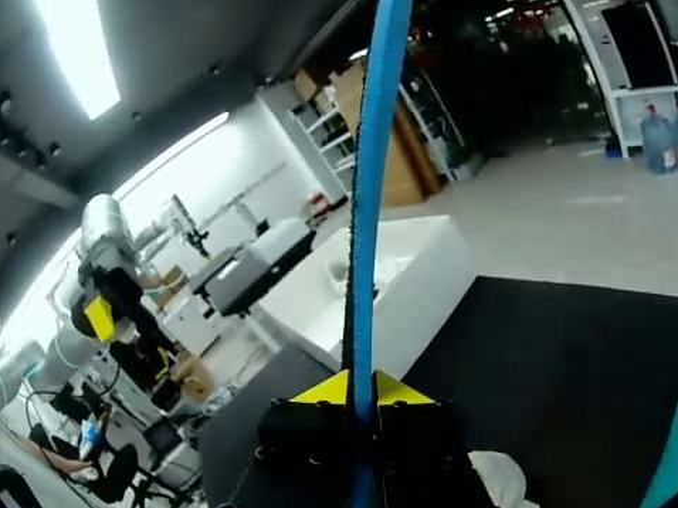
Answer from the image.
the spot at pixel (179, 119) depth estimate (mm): 3904
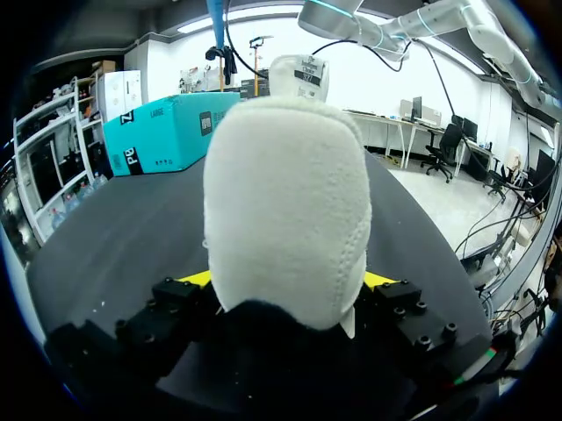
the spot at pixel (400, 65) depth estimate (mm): 2006
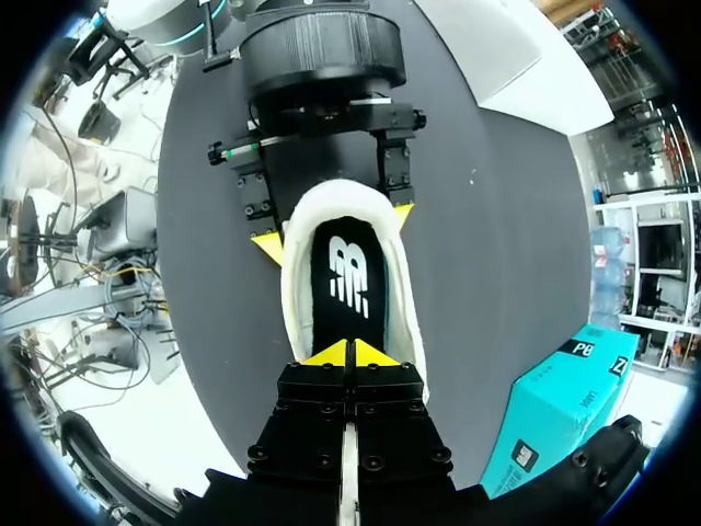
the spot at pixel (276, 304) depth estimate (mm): 201
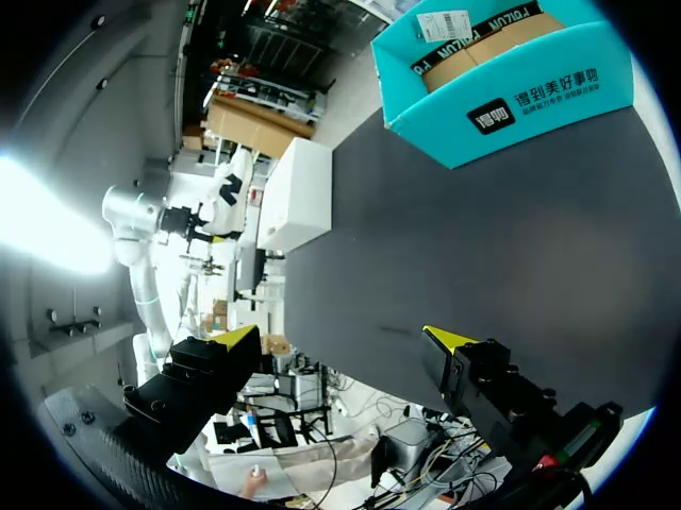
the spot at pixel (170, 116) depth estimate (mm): 2884
